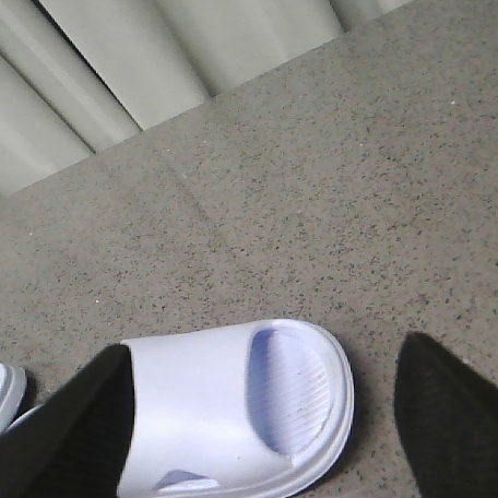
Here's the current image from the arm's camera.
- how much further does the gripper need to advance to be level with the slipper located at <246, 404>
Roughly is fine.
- about 0.11 meters
